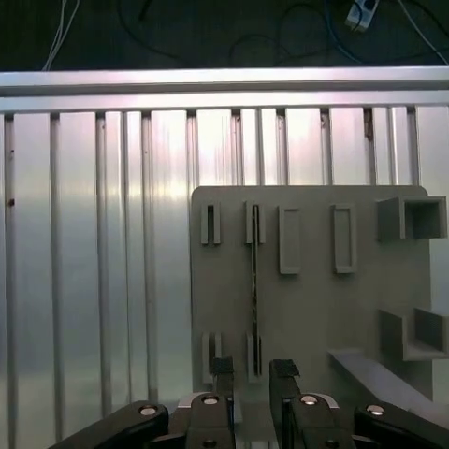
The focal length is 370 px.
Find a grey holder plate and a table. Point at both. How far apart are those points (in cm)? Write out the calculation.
Grey holder plate: pixel (312, 299), depth ≈ 31.6 cm
Table: pixel (70, 263), depth ≈ 31.8 cm
Offset across the image ≈ 21.0 cm
Depth offset = 31.8 - 31.6 = 0.2 cm
Distance = sqrt(offset across the image^2 + depth offset^2) = sqrt(21.0^2 + 0.2^2) = 21.0 cm
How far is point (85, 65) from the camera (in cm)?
117.4
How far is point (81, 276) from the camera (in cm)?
31.8
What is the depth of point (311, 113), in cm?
33.0
